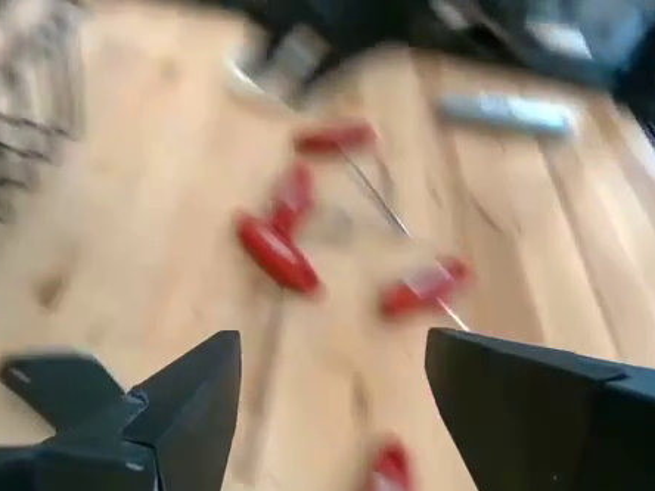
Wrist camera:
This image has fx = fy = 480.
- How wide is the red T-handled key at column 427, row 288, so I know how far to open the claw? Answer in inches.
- Around 1 inch across.
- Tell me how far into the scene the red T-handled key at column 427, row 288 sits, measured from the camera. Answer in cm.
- Close to 31 centimeters.
